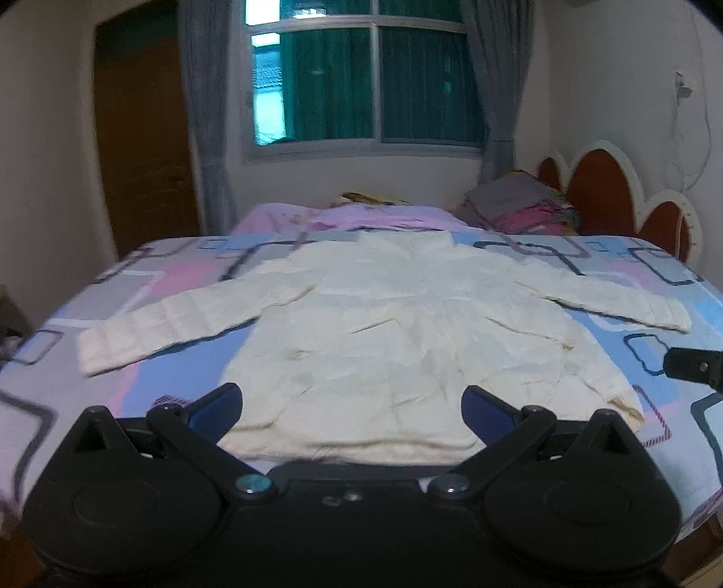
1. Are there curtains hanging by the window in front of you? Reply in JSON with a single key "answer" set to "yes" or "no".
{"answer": "yes"}
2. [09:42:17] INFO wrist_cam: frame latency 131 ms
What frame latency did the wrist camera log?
131 ms
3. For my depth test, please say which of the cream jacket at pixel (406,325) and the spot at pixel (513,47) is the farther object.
The spot at pixel (513,47)
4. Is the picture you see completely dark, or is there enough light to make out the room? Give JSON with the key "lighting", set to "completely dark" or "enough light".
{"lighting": "enough light"}
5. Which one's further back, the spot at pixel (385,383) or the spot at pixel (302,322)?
The spot at pixel (302,322)
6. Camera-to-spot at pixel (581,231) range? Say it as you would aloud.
One thousand five hundred forty-three millimetres
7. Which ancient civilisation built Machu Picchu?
Machu Picchu was built by the Inca in the 15th century.
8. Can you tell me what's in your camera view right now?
A cream-coloured jacket is spread out on a bed with a patterned sheet, with my black gripper in the foreground and a window with curtains behind.
